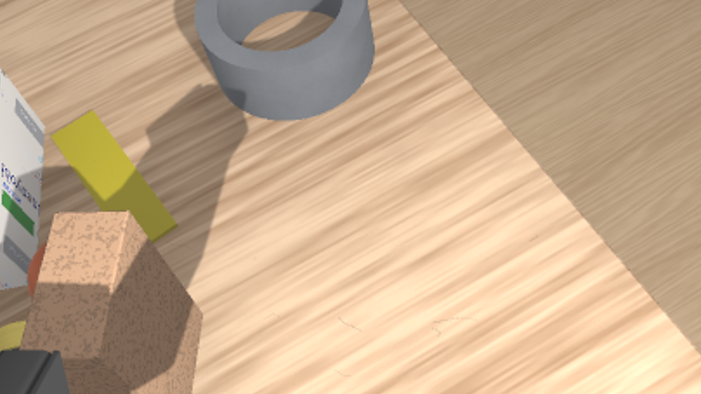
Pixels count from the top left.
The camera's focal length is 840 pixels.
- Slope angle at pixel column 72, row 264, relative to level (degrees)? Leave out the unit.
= 0
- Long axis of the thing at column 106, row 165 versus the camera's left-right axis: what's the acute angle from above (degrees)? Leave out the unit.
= 54
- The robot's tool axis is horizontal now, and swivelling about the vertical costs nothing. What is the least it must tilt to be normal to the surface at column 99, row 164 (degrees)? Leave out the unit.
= 90
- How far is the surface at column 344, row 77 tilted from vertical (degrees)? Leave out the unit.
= 0
